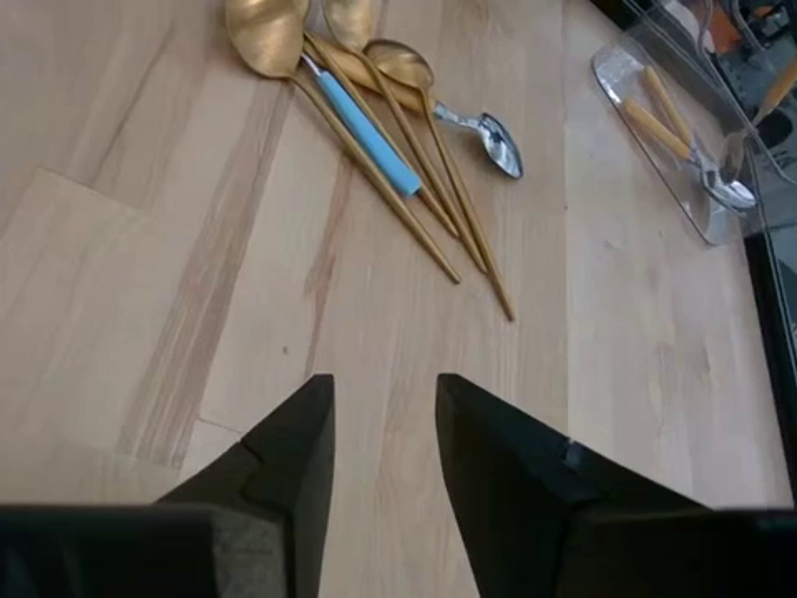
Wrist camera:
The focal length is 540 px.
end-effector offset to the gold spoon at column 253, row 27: left 54 millimeters, up 92 millimeters and forward 215 millimeters
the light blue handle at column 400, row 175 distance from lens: 315 millimeters
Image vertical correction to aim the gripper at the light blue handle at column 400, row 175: up
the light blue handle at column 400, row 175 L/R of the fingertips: right
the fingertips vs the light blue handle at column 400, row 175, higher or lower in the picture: lower
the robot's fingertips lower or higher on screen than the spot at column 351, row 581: higher
